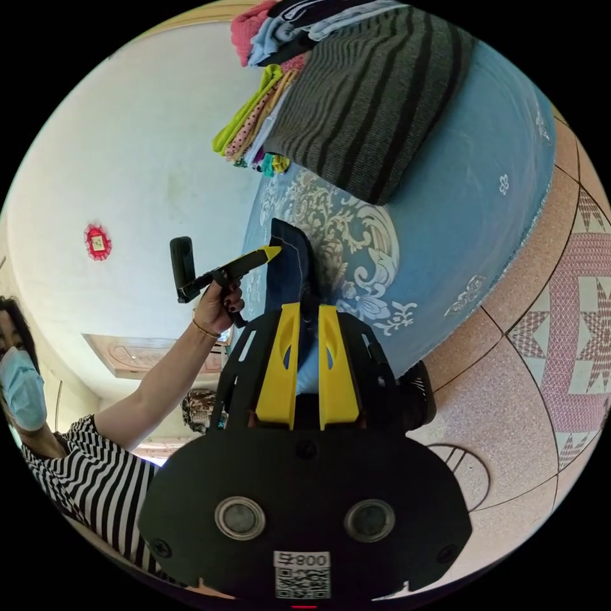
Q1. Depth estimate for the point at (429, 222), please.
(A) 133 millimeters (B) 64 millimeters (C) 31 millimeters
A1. A

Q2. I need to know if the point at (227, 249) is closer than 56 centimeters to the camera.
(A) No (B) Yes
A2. A

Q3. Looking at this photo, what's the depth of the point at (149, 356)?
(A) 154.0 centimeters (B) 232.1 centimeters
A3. A

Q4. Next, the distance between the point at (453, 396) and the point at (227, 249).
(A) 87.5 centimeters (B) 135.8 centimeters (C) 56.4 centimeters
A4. B

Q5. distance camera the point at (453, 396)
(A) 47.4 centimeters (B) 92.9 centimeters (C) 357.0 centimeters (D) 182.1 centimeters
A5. A

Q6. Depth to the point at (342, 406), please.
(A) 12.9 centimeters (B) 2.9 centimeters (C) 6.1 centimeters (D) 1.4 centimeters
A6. C

